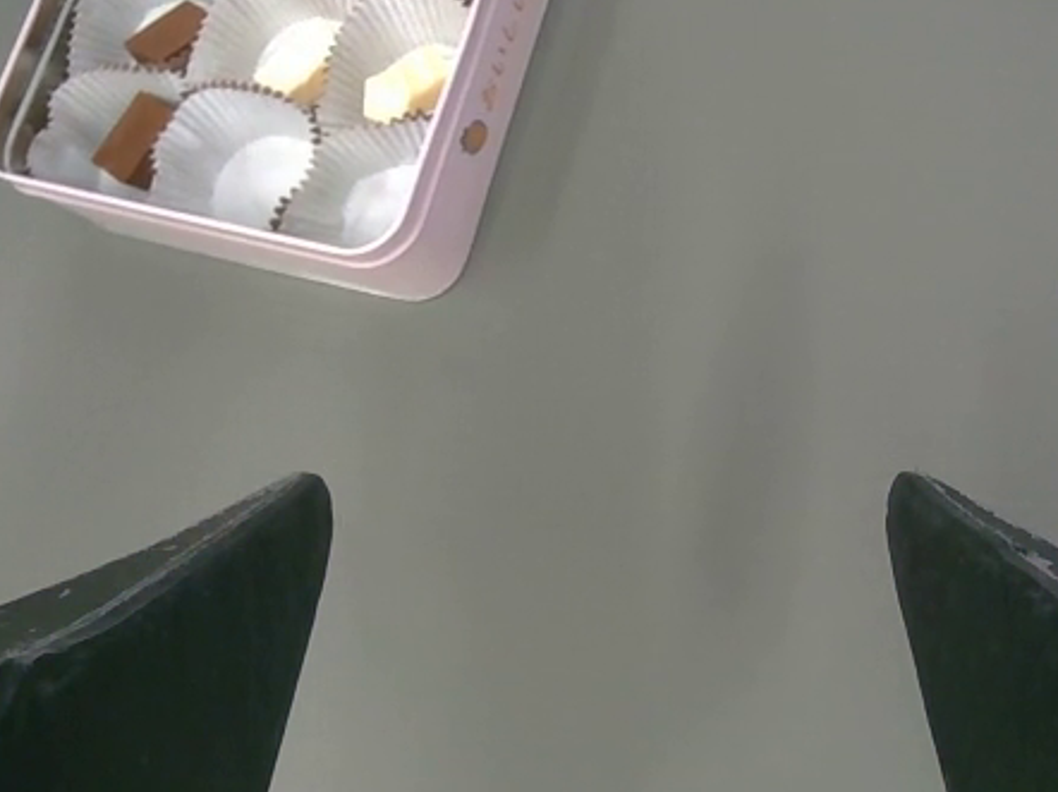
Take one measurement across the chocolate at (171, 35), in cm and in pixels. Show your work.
Physical span ~ 3.1 cm
Edges: (145, 62), (199, 8)
Span in pixels = sqrt((199 - 145)**2 + (62 - 8)**2) = 76 px
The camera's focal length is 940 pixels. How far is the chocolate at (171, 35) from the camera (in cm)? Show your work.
Distance from the camera = focal length * physical span / span in pixels = 940 * 3.1 / 76 = 38.3 cm
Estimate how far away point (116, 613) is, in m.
0.088
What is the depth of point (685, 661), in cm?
31.6
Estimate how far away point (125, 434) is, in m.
0.373
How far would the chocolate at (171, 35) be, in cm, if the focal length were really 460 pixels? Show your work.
Distance from the camera = focal length * physical span / span in pixels = 460 * 3.1 / 76 = 18.8 cm
